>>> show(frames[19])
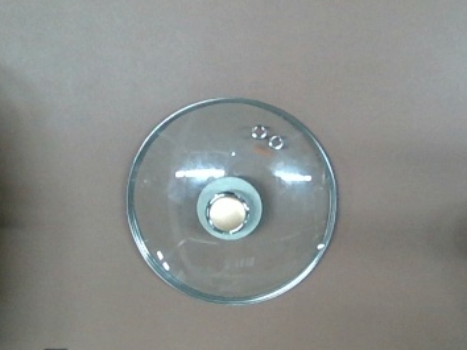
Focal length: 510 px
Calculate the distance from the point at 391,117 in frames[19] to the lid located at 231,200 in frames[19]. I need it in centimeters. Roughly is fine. around 20 centimeters
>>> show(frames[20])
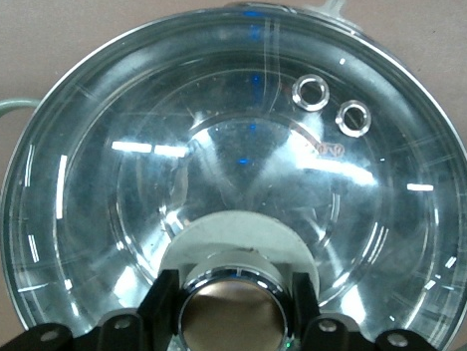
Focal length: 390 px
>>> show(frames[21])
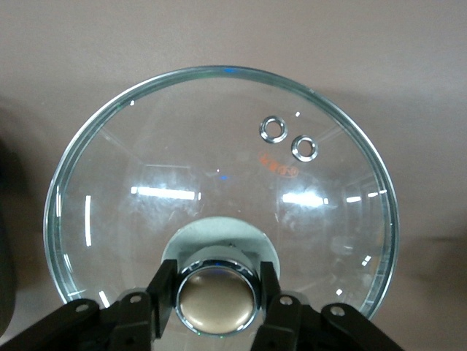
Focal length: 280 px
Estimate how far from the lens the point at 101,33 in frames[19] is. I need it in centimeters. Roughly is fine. around 57 centimeters
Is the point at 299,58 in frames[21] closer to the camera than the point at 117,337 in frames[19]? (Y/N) Y
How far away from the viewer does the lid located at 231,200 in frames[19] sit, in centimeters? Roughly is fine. around 54 centimeters
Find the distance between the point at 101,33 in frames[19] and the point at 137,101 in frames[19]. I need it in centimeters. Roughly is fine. around 8 centimeters
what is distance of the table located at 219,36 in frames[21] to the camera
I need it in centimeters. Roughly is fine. around 33 centimeters
